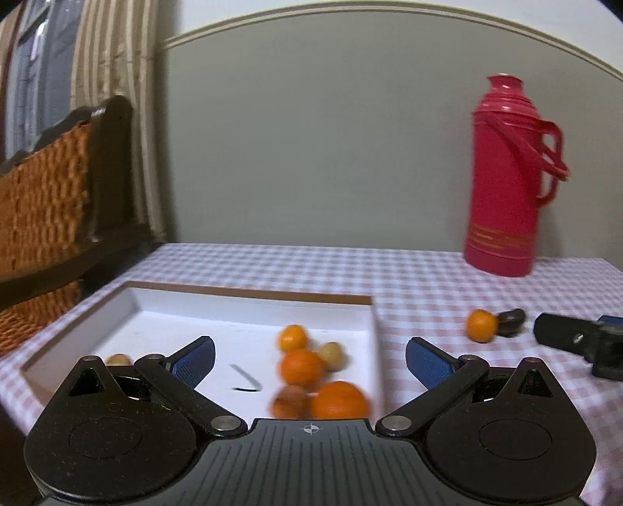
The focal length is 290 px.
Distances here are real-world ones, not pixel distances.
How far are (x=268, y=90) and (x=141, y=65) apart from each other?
35.4 centimetres

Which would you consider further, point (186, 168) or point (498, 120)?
point (186, 168)

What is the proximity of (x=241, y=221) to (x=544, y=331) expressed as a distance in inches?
24.34

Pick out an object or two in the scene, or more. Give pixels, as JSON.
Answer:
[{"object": "box", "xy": [375, 323]}]

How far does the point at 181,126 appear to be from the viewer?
59.5cm

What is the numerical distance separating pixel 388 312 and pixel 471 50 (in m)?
0.57

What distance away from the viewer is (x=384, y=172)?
554 millimetres

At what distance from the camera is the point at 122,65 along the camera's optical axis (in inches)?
19.28

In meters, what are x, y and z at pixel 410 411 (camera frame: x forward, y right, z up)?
(0.065, 0.026, -0.037)

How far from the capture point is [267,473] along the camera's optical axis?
0.04 m

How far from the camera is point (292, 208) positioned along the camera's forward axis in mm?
618

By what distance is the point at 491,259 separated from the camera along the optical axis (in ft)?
1.44

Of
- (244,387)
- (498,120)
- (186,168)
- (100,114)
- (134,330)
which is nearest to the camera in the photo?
(244,387)

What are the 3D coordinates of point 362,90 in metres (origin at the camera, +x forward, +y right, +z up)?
(0.502, 0.104, 0.356)

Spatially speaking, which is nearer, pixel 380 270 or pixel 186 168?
pixel 380 270

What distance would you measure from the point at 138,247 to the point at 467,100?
2.646ft

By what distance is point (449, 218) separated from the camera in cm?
55.7

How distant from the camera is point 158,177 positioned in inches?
25.67
